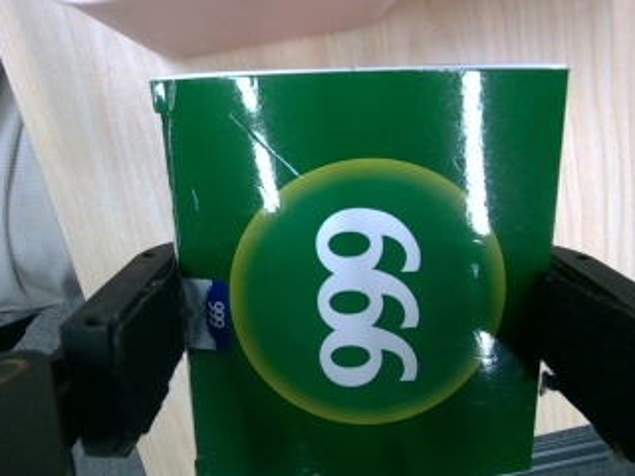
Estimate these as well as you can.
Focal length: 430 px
In this image, the depth of the spot at column 322, row 429 is roughly 3.6 inches.
When the spot at column 127, row 179 and the spot at column 278, row 330 are compared by camera distance, the farther is the spot at column 127, row 179.
The distance from the camera to the spot at column 314, row 118 comes out to 3.1 inches.
The camera depth at the spot at column 518, row 282 is 3.4 inches.
